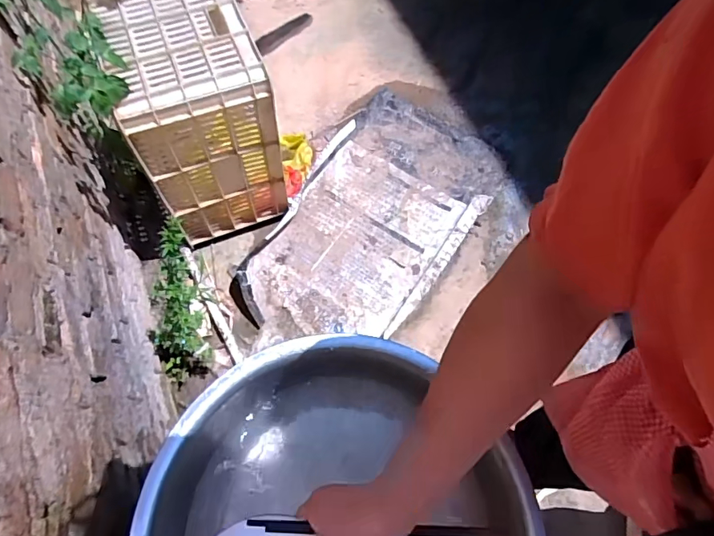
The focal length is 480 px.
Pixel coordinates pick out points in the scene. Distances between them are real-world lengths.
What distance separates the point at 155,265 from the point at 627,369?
1.166m

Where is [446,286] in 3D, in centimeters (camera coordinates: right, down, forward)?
(24.7, 4.8, 133.0)

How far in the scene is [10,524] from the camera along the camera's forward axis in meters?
0.420

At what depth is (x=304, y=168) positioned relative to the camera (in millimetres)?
1438

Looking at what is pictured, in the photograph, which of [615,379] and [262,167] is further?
[262,167]

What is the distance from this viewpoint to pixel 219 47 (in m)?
0.926

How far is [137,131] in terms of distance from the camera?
879 millimetres

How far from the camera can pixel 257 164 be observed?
113.4 cm

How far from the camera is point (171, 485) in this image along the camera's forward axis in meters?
0.670

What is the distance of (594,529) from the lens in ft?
3.583

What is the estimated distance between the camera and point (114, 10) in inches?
36.81

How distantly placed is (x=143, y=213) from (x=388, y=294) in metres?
0.720

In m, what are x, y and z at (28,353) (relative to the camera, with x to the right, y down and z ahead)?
(-0.381, 0.097, 0.553)

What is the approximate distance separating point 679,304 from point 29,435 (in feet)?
1.911

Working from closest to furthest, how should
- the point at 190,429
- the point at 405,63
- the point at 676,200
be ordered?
1. the point at 676,200
2. the point at 190,429
3. the point at 405,63

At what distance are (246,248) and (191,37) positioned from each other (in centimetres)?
59.9

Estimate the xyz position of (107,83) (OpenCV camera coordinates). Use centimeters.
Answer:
(-42.2, -31.4, 78.4)

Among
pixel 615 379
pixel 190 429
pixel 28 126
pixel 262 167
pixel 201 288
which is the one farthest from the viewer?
pixel 201 288

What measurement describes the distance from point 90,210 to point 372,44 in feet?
3.752

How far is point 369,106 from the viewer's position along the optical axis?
1.551 m

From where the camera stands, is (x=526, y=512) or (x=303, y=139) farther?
(x=303, y=139)

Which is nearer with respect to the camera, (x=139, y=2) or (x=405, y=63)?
(x=139, y=2)

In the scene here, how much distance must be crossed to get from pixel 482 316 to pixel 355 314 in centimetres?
90.1
